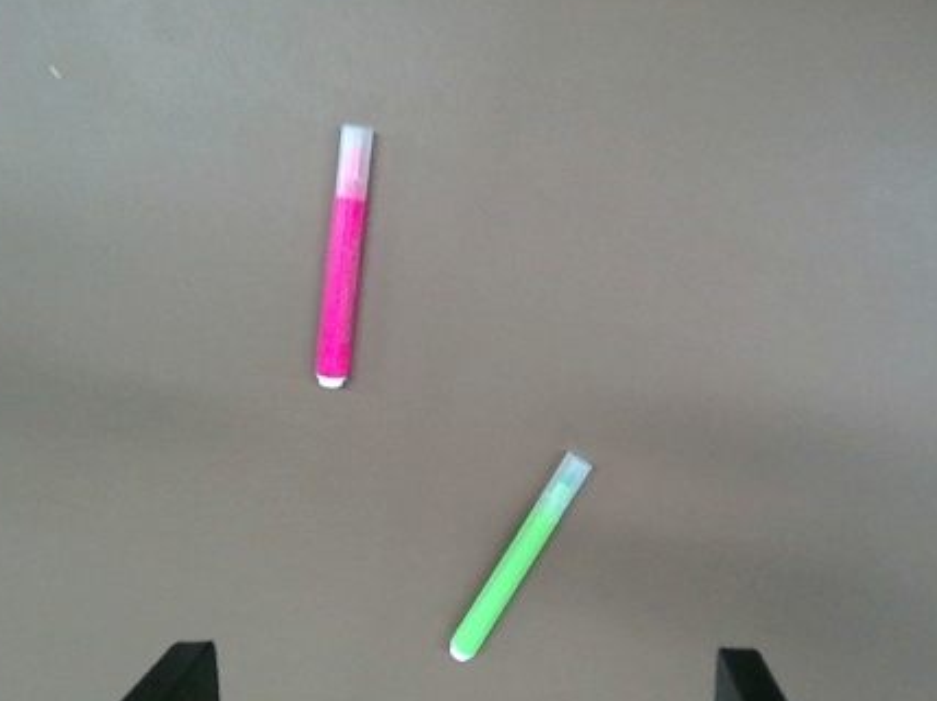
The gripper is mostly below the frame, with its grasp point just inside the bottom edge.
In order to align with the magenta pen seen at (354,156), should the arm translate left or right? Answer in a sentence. The magenta pen seen at (354,156) is positioned to the gripper's left.
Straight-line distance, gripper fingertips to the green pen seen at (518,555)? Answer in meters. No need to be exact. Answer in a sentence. The separation between the fingertips and the green pen seen at (518,555) measures 0.30 meters.
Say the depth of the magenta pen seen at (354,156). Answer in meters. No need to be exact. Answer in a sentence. From the look of it, the magenta pen seen at (354,156) is 0.42 meters from the camera.
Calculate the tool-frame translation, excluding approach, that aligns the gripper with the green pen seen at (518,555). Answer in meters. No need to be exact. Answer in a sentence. The alignment correction needed for the green pen seen at (518,555) in the gripper's own frame is 0.01 meters right and 0.08 meters down.
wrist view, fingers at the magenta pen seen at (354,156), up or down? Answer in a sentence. Judging by the wrist camera, the tool tip reaches alignment with the magenta pen seen at (354,156) by moving up.
